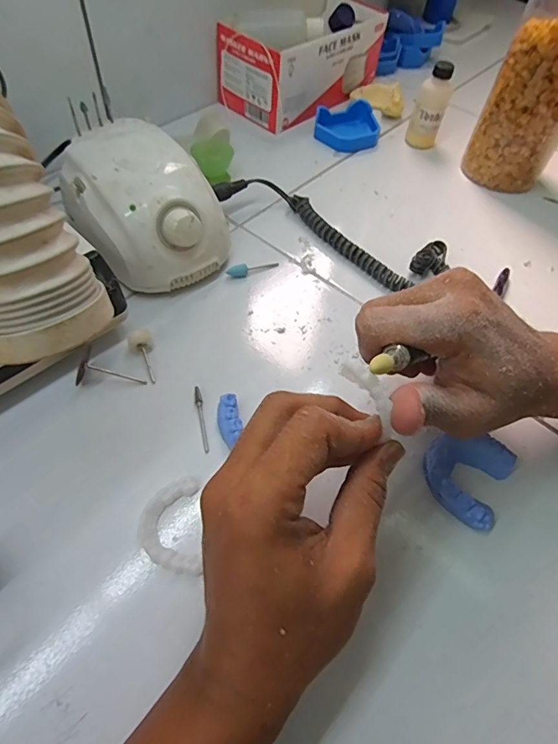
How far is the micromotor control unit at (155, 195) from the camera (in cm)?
38.0
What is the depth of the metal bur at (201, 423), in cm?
31.8
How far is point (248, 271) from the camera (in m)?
0.396
